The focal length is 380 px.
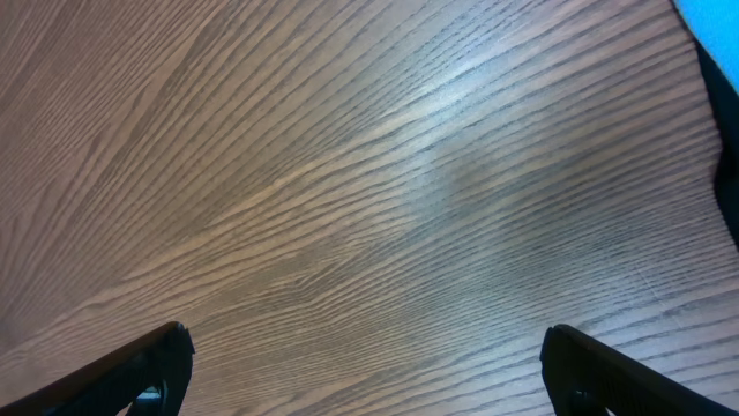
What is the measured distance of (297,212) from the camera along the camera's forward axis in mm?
274

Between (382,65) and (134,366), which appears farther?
(382,65)

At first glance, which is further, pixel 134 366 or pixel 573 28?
pixel 573 28

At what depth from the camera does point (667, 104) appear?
180mm

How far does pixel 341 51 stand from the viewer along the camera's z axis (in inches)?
9.11

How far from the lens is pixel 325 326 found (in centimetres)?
29.1

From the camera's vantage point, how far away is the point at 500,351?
0.24m

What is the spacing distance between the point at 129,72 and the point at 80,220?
0.562 feet

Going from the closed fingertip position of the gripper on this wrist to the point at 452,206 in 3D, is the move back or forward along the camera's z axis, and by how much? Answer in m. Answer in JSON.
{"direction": "forward", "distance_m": 0.136}

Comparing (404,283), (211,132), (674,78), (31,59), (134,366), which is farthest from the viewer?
(31,59)

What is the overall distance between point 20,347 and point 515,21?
2.180 ft

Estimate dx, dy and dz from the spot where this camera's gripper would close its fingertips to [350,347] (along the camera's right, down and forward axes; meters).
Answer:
(-0.012, 0.073, 0.193)

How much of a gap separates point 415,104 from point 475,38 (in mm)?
48

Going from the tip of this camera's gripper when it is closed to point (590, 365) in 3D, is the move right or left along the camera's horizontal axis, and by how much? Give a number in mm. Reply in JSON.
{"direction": "right", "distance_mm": 46}

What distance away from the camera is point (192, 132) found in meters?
0.29

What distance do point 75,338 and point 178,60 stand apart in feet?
1.19

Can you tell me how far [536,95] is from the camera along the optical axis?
7.83 inches

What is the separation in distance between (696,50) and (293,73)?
0.702 feet

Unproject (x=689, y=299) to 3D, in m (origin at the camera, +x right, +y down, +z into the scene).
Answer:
(0.172, 0.050, 0.197)

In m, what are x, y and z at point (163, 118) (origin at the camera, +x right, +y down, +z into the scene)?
(-0.162, -0.070, 0.297)

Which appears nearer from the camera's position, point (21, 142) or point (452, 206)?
point (452, 206)

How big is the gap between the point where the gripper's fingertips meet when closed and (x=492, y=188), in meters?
0.15

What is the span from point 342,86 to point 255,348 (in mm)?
233

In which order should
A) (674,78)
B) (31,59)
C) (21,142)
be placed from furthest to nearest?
(21,142) → (31,59) → (674,78)

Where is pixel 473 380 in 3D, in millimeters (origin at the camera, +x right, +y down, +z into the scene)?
(74, 120, 256)

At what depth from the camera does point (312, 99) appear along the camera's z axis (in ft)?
0.81

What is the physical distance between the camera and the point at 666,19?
0.563ft
